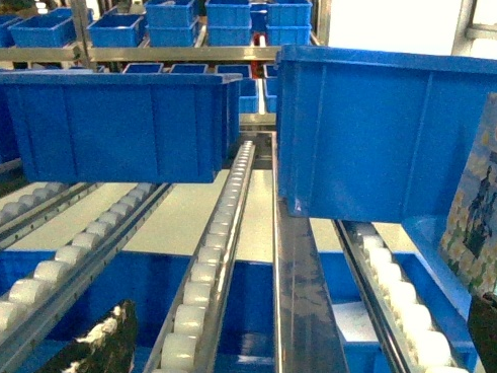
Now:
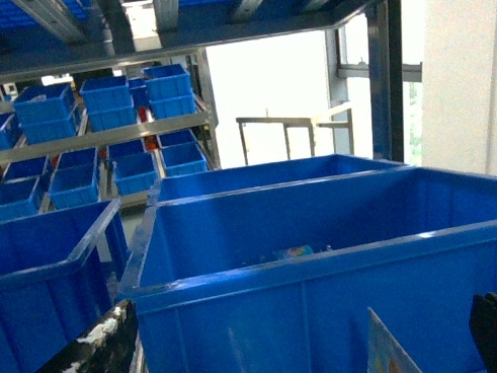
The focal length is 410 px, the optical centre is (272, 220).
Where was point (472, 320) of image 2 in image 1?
on the gripper
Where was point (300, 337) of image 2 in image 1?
[413, 128]
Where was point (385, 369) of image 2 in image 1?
[493, 127]
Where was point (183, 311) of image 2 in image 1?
[330, 72]
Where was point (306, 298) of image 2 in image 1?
[429, 92]
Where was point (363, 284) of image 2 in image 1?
[481, 94]
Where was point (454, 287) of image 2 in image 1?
out of view
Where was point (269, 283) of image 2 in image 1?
[404, 65]
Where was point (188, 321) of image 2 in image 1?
[331, 83]
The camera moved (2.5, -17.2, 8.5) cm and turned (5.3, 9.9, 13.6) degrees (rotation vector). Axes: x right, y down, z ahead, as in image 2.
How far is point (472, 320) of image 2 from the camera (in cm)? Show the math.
Same point in image 1: it moves with the camera, so can't triangulate
Depth by eye ≈ 10.4 cm
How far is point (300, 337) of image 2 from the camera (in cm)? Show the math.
Same point in image 1: (413, 128)
Lens distortion: small
Without the rotation = (413, 128) rotated by (-5.3, -9.9, -13.6) degrees = (317, 149)
Disparity in y = 149 - 337 = -188 px
Pixels from centre = 149 - 220 = -71 px
Depth = (focal length · move down - pixels from centre · move ahead) / disparity = (410 · (-17.2) - (-71) · 8.5) / (-188) = (-7052 - (-603.5)) / (-188) = -6448.5 / (-188) = 34.3 cm
